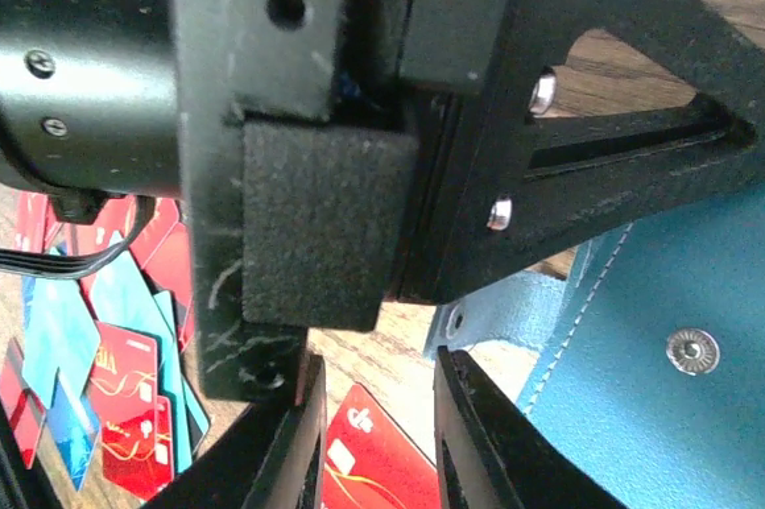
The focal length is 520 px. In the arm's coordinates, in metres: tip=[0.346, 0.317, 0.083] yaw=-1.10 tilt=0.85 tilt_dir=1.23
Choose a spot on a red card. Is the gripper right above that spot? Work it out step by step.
Red card: pixel (377, 471)
Going straight down, the gripper lands at: (515, 343)
Error right in the picture ≈ -0.053 m
Error up in the picture ≈ -0.048 m
Picture right, in the arm's axes = (cos(yaw), sin(yaw)) = (cos(-1.10), sin(-1.10)) = (0.454, -0.891)
Picture up, in the arm's axes = (-sin(yaw), cos(yaw)) = (0.891, 0.454)
Move = error right * picture right + error up * picture up = -0.053 * (0.454, -0.891) + (-0.048) * (0.891, 0.454) = (-0.067, 0.025) m
Target = tip + move = (0.346, 0.317) + (-0.067, 0.025) = (0.279, 0.342) m
Length of the move = sqrt((-0.067)^2 + 0.025^2) = 0.072 m
Lined up (within 0.02 m)? 0.072 >= 0.02, so no
